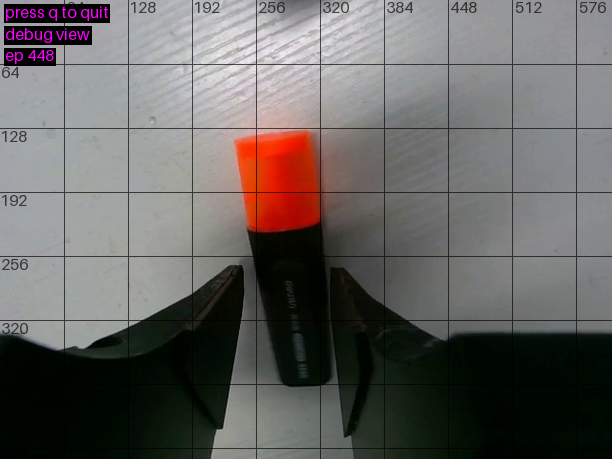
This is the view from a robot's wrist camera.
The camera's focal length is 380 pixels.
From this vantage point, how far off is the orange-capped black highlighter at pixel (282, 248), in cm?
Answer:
About 13.3 cm
